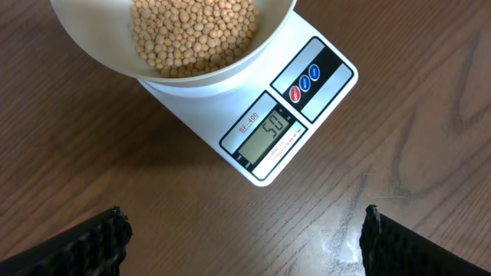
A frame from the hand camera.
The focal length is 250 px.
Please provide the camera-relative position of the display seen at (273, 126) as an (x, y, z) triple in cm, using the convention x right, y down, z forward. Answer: (2.4, -1.1, 23.8)
